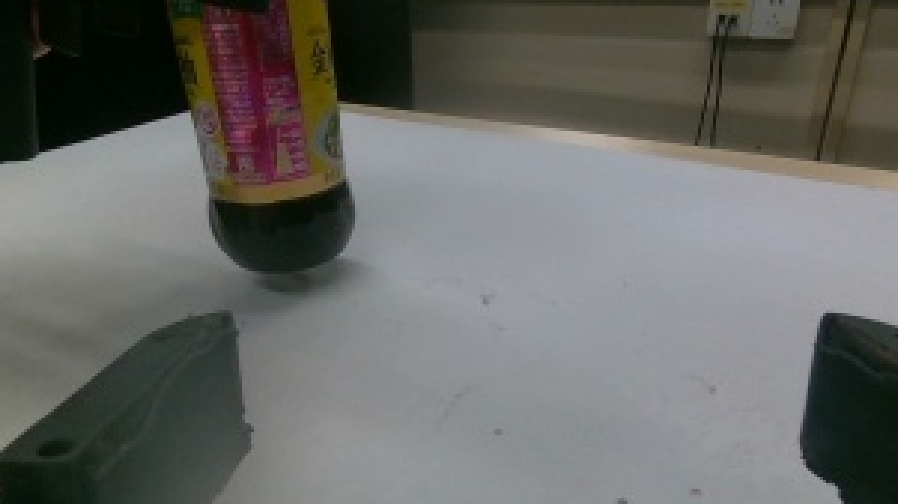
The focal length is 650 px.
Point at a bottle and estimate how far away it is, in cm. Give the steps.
Position in the image: (255, 55)
Opposite edges: (193, 118), (335, 100)
Apparent span = √((335 − 193)² + (118 − 100)²) = 143 px
Actual span ≈ 5.8 cm
Distance from the camera = focal length × actual span ÷ apparent span = 650 × 5.8 ÷ 143 = 26.4 cm
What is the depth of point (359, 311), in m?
0.286
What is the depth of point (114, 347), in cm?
27.1
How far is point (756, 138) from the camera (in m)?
1.427
